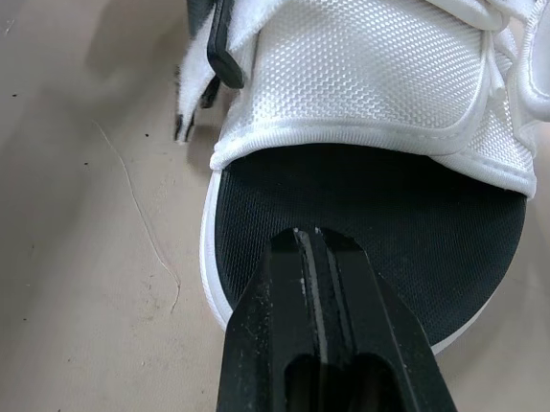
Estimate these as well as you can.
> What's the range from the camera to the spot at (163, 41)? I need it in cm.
Roughly 15.4 cm
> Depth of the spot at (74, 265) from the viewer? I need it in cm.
Roughly 10.4 cm
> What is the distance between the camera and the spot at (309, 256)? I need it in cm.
Roughly 7.1 cm
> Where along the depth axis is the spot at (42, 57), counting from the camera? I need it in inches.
Roughly 5.5 in
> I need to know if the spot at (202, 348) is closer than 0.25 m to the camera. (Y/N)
Y
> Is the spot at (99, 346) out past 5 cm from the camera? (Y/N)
Y
